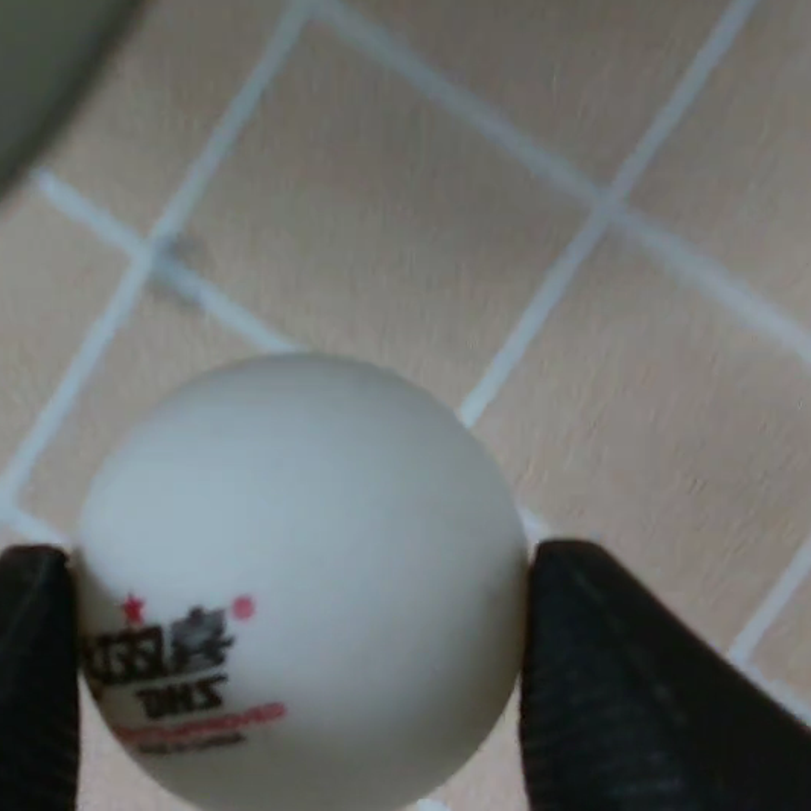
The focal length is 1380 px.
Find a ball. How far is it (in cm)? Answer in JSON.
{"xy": [300, 557], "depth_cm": 10.1}
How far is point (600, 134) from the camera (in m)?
0.184
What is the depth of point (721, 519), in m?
0.188
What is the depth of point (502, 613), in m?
0.109
